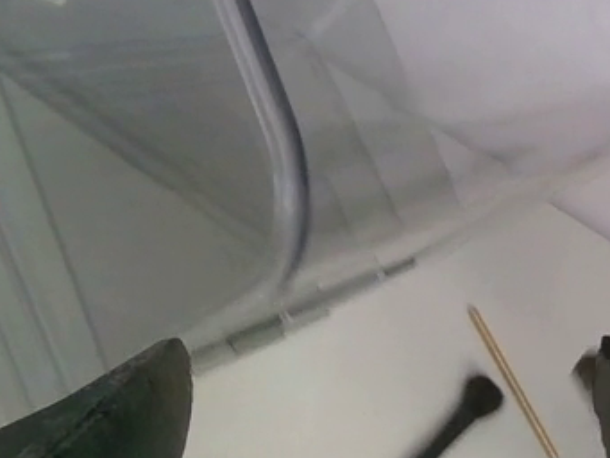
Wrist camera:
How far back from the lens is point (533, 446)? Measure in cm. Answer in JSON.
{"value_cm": 65.2}

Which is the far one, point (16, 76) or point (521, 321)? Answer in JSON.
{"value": "point (521, 321)"}

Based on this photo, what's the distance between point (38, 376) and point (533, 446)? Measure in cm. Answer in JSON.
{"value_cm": 44.4}

